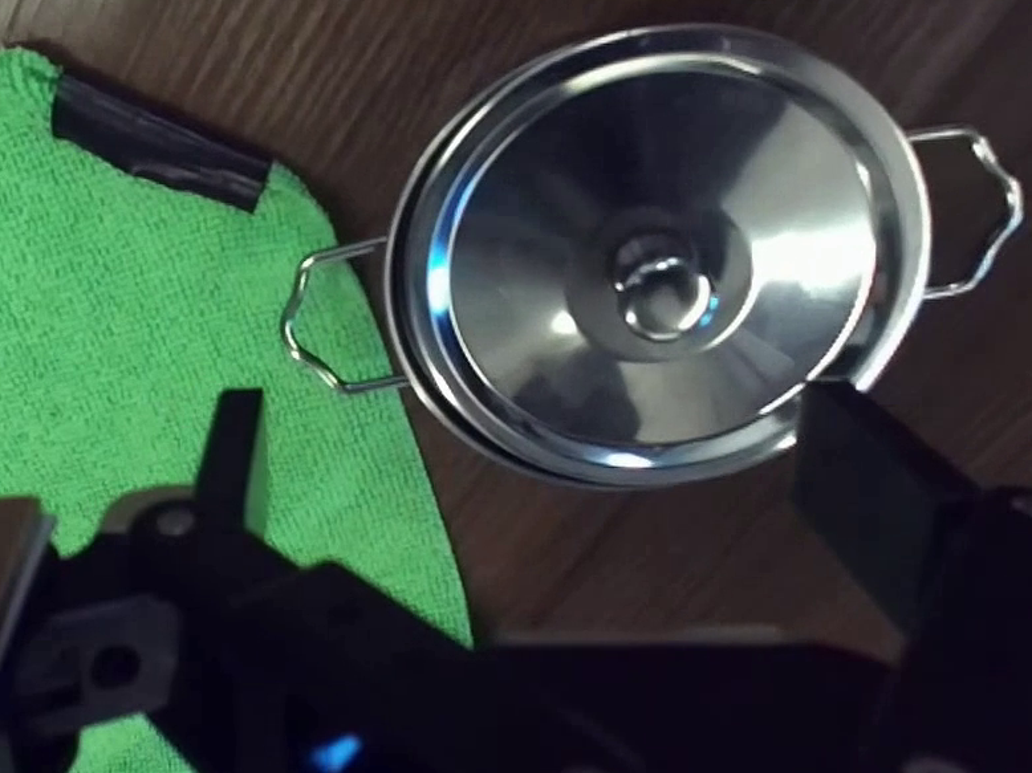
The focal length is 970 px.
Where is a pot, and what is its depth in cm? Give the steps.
Pixel: (655, 243)
Edge pixels: (462, 438), (847, 77)
Apparent size = sqrt((847 - 462)^2 + (438 - 77)^2) = 528 px
True size: about 10.5 cm
Distance from the camera = focal length * true size / apparent size = 970 * 10.5 / 528 = 19.3 cm
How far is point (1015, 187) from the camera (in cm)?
20.5
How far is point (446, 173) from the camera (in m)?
0.19
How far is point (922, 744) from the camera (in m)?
0.07
